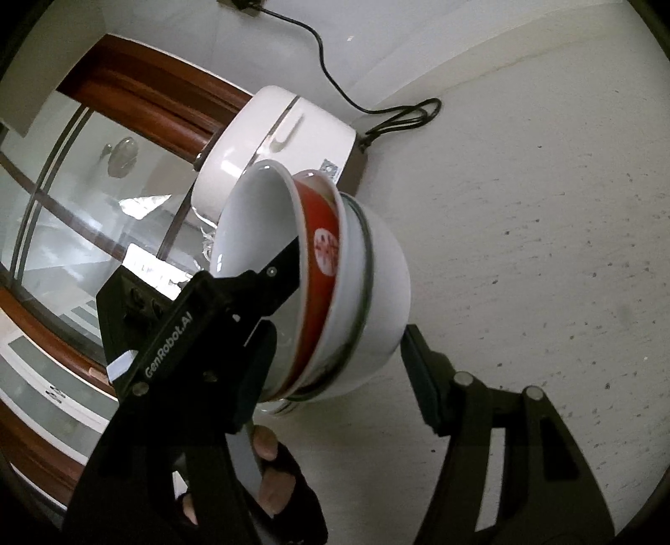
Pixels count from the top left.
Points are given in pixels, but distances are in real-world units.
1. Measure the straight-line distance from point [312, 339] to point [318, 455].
Roughly 20.3 cm.
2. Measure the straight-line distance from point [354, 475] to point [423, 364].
Roughly 15.7 cm.
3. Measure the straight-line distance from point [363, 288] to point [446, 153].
Roughly 22.8 cm.
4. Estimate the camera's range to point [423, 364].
Roughly 8.9 cm.
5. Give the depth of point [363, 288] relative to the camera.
Roughly 9.5 cm.
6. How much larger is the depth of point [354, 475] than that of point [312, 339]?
Roughly 7.6 cm.
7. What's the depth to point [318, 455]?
Roughly 20.7 cm.
